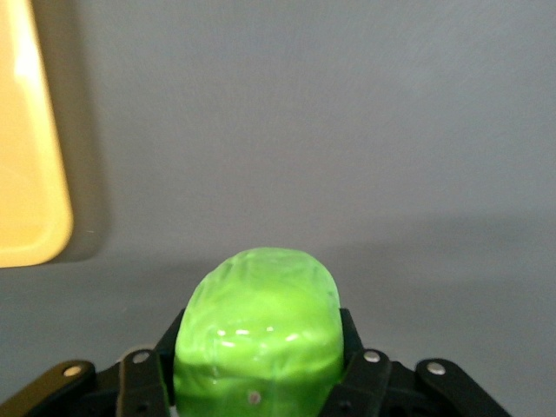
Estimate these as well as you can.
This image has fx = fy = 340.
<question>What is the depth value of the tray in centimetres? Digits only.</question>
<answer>25</answer>
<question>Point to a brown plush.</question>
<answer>no brown plush in this image</answer>
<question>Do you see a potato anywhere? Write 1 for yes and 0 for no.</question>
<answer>0</answer>
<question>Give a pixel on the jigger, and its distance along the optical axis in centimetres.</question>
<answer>jigger not found</answer>
